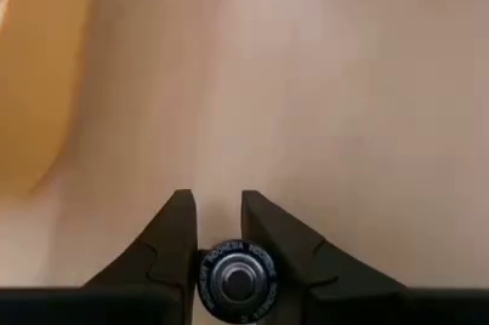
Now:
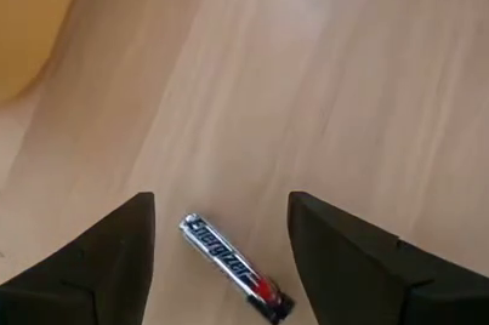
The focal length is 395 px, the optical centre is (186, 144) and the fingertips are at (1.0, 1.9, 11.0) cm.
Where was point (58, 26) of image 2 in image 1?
[70, 97]
